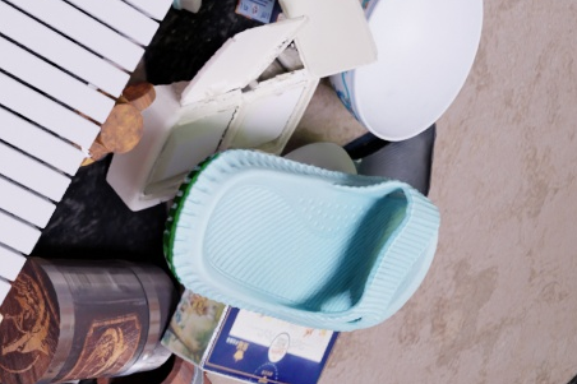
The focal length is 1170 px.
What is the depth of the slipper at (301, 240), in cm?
74.3
